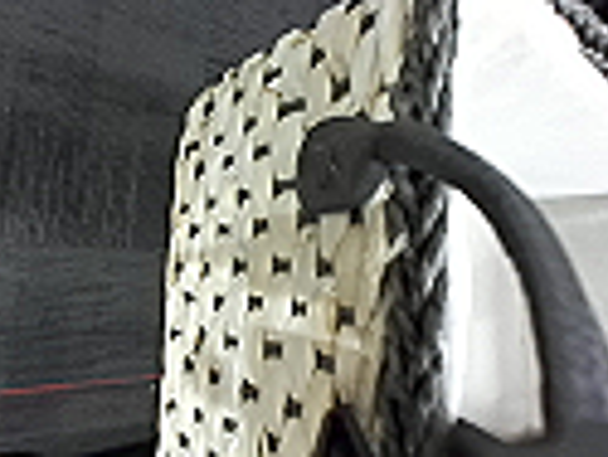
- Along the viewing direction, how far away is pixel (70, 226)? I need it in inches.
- 23.5 inches
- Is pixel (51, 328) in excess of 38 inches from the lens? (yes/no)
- no
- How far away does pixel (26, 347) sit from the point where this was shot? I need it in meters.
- 0.564 meters
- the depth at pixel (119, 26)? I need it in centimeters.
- 63.4 centimeters
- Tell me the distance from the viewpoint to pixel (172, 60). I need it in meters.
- 0.685 meters
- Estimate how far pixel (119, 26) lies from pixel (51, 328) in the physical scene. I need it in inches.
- 17.1 inches
